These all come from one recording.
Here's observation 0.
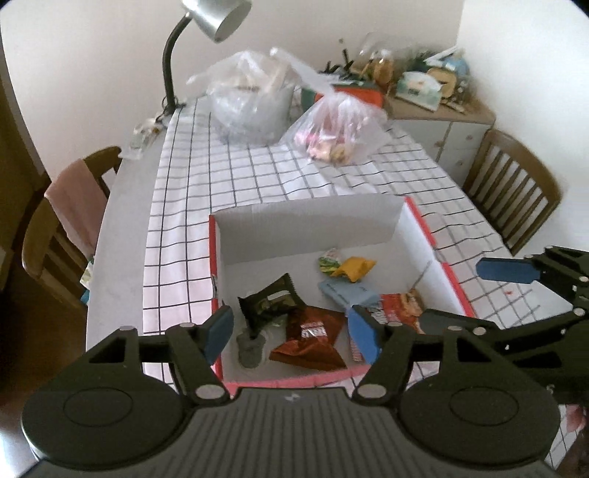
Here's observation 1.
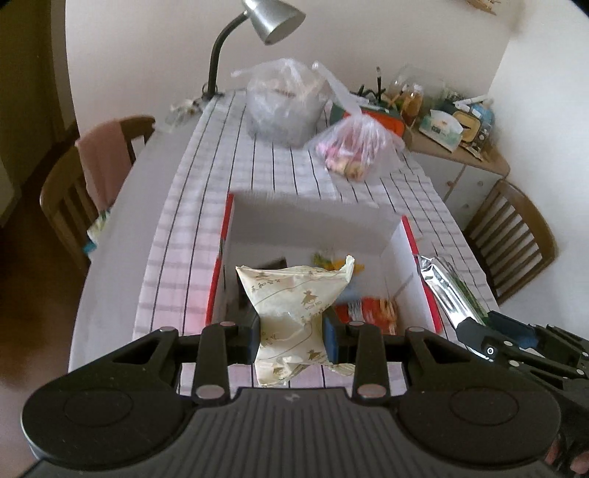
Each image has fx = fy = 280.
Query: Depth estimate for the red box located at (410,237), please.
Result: 39.3 centimeters
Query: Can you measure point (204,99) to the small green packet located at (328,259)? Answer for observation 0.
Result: 66.5 centimeters
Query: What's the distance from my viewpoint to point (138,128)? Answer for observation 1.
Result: 66.4 centimeters
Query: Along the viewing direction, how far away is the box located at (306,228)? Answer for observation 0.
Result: 38.7 centimeters
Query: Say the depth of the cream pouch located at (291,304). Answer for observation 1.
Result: 13.0 centimeters
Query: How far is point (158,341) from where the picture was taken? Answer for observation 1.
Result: 8.4 centimeters
